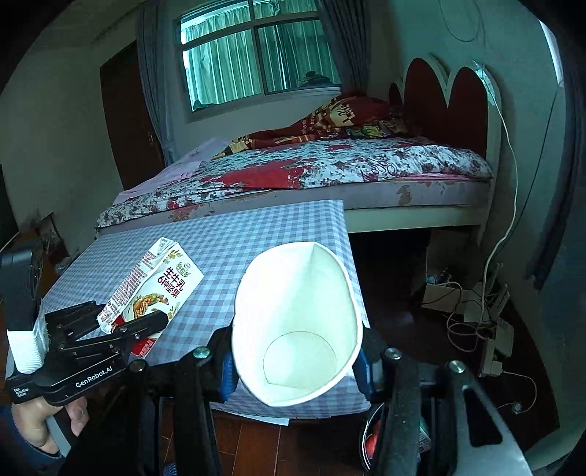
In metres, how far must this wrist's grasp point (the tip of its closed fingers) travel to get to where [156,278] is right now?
0.126

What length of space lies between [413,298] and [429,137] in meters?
0.985

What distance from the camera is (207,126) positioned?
6.191 feet

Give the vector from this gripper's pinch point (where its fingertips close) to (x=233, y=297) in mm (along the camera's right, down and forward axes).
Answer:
(-111, 43, 255)

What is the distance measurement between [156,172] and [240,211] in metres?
2.114

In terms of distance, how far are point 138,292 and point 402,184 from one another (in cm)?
77.9

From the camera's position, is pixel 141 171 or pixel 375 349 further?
pixel 141 171

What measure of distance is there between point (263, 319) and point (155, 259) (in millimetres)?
124

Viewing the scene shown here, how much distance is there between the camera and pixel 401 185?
68.9cm

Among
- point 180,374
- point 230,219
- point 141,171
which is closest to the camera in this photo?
point 180,374

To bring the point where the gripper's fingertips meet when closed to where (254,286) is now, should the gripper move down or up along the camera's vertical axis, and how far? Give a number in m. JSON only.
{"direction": "up", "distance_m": 0.019}

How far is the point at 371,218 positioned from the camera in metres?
0.783

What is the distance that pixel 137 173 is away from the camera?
2.109 m

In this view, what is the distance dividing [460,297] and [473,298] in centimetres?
6.3

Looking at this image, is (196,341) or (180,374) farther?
(196,341)

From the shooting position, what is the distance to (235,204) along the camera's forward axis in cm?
77.0

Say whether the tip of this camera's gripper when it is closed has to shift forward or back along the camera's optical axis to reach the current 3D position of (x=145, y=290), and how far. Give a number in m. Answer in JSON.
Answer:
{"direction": "forward", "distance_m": 0.028}

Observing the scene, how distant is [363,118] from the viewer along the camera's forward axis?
1204 millimetres

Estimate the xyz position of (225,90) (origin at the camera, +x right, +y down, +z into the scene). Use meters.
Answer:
(-0.706, -1.640, 1.774)

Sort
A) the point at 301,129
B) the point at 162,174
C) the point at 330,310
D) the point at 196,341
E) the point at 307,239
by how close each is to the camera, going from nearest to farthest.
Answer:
the point at 330,310 → the point at 196,341 → the point at 307,239 → the point at 162,174 → the point at 301,129

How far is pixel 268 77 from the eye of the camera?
1.695m

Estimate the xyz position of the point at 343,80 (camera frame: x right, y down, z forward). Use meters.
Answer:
(0.432, -1.540, 1.547)

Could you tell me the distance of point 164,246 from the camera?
0.590ft

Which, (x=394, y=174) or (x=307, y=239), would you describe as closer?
(x=307, y=239)

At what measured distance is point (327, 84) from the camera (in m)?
1.772

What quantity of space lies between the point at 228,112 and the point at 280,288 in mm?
2280

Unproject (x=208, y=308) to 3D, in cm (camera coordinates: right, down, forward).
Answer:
(-15.3, 9.8, 37.0)
